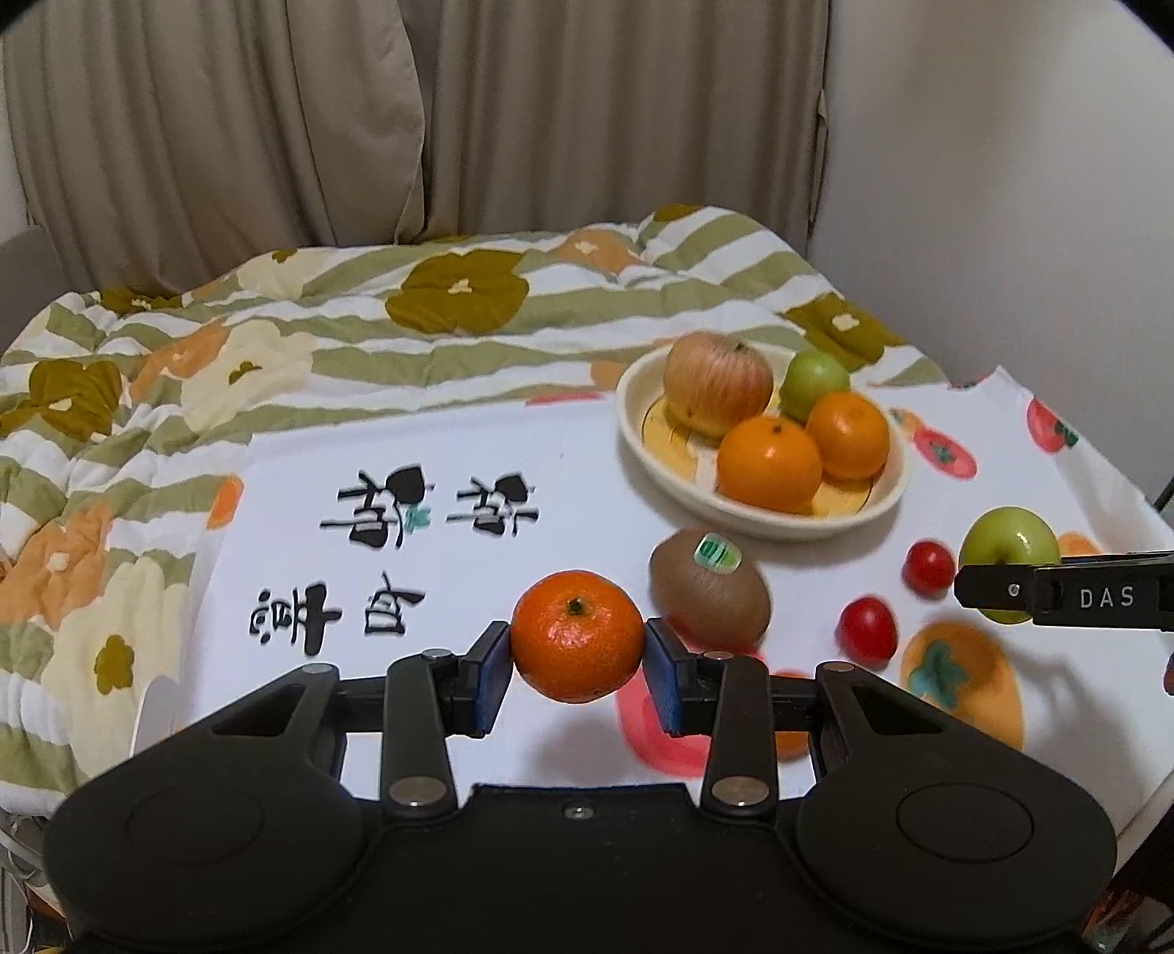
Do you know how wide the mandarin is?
35 mm
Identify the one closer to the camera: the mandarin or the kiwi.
the mandarin
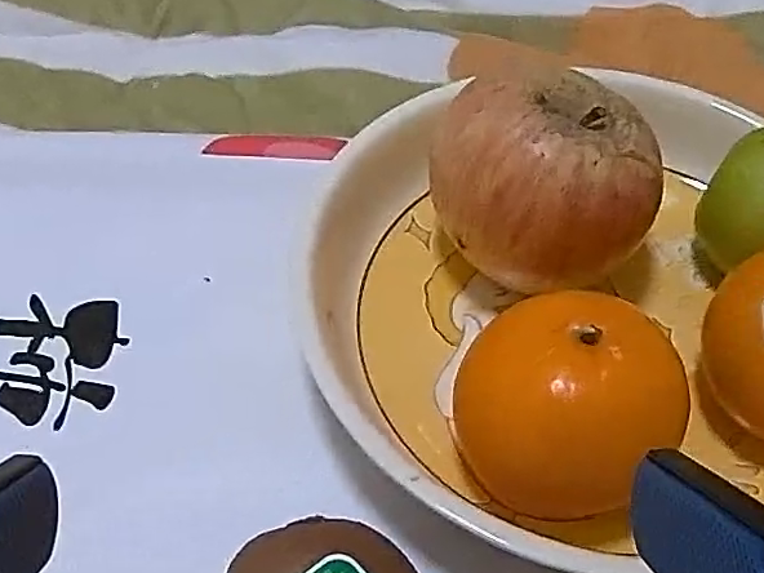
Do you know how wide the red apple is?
71 mm
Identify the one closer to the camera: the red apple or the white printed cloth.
the red apple
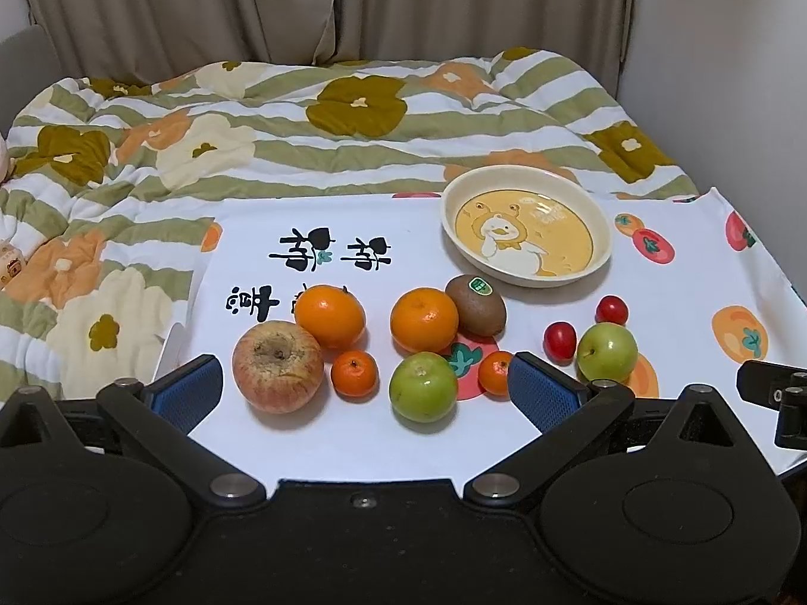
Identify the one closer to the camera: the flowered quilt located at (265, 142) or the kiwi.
the kiwi
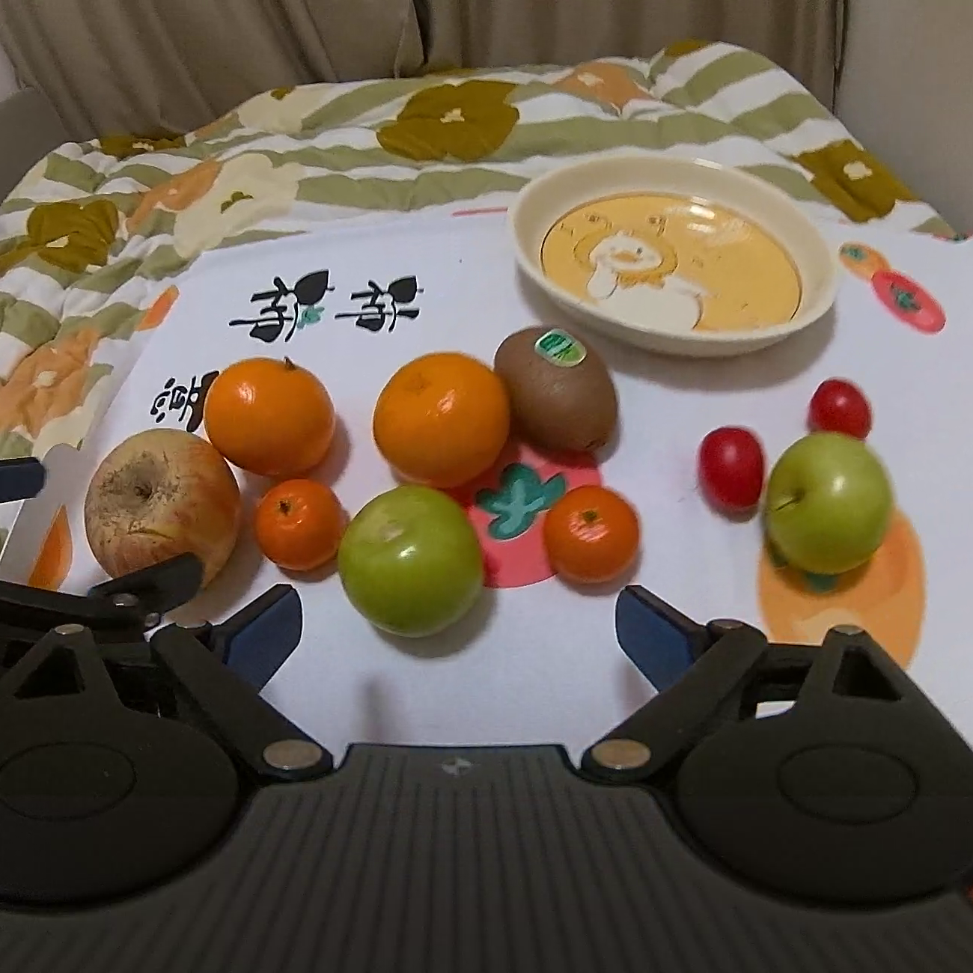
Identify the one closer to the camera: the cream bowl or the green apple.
the green apple
